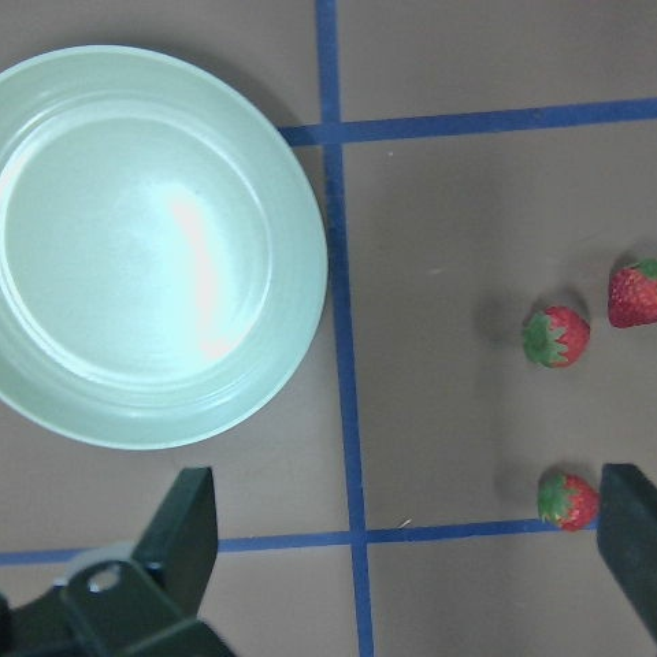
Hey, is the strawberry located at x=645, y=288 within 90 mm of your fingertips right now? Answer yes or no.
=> No
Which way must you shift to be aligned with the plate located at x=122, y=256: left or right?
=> Left
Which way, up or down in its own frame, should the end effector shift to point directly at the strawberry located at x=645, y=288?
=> Up
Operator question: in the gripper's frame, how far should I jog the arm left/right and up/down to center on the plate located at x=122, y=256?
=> Left by 0.136 m / up by 0.039 m
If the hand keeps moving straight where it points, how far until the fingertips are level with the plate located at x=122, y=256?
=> 0.174 m
